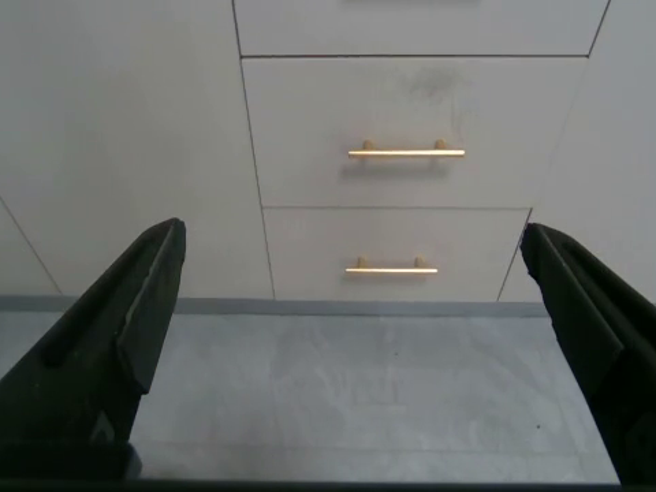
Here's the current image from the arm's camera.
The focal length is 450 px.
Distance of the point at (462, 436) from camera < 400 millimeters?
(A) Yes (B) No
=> (B)
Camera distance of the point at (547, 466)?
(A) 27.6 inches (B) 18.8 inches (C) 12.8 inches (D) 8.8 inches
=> (A)
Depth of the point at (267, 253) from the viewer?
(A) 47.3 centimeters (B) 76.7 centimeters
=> (B)
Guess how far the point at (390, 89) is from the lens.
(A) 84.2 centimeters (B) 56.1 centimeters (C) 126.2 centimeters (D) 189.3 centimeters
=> (B)
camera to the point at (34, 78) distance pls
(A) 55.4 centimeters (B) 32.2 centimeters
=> (A)
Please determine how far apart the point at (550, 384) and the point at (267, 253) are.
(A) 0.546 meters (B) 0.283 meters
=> (A)
